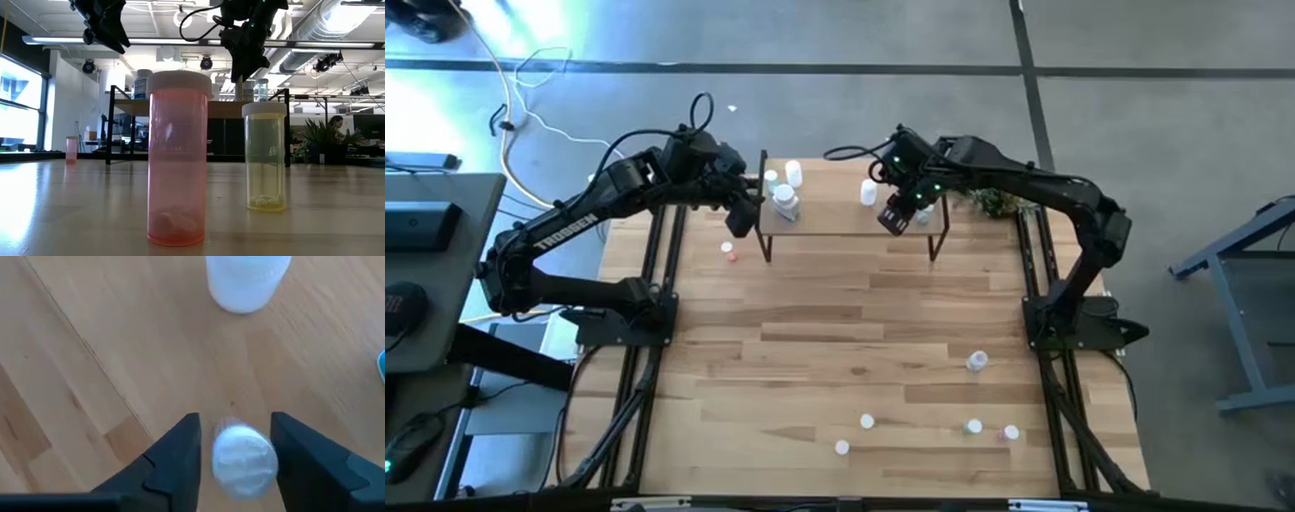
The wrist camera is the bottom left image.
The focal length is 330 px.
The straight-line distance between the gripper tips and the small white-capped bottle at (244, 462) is 2.4 cm.
